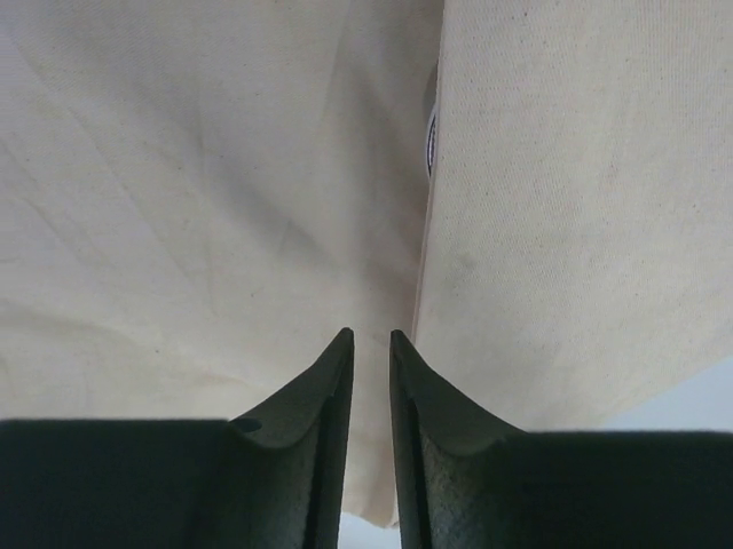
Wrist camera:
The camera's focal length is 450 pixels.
- the spot at pixel (383, 384) range from camera (centimeters): 23.6
- depth reading for the spot at pixel (158, 370) (centimeters): 21.5
- far object the spot at pixel (543, 270) vs the spot at pixel (260, 359): spot at pixel (260, 359)
- the spot at pixel (414, 34) distance from lens (centimeters): 14.1
- depth to the spot at pixel (373, 492) (centimeters): 29.9
